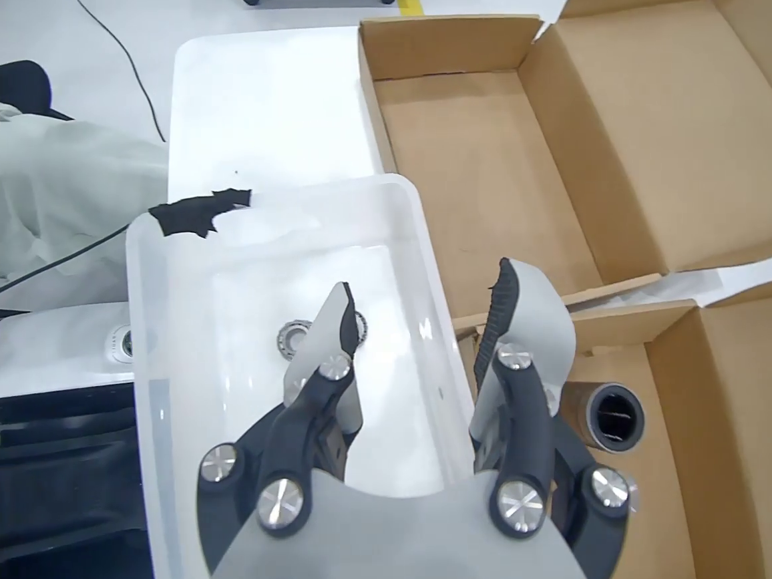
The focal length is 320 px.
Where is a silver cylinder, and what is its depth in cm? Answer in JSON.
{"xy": [604, 412], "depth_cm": 24.4}
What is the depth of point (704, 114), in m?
0.293
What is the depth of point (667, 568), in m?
0.258
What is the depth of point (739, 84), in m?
0.294
